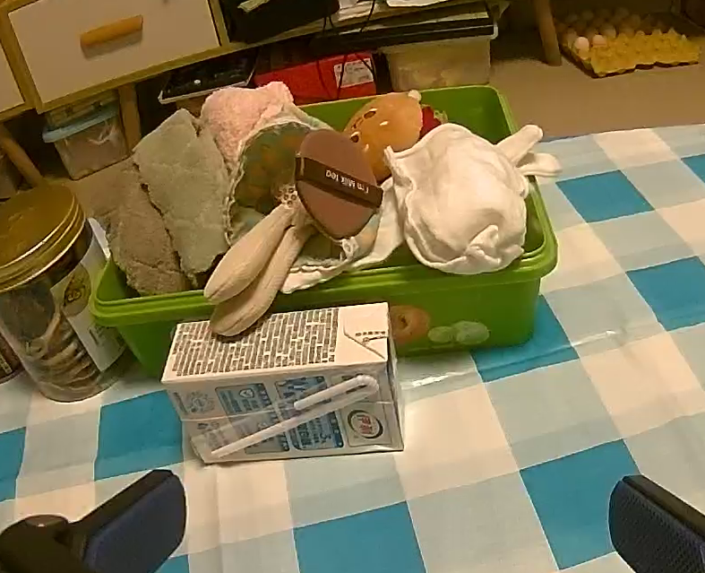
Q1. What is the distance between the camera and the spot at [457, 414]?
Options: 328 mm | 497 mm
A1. 328 mm

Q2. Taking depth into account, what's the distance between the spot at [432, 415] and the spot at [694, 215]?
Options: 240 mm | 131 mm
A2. 240 mm

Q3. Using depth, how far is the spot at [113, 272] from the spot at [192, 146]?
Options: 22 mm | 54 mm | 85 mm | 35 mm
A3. 85 mm

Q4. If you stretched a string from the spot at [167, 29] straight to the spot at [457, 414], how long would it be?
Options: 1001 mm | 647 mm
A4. 1001 mm

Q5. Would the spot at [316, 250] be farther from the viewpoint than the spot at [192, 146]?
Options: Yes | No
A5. No

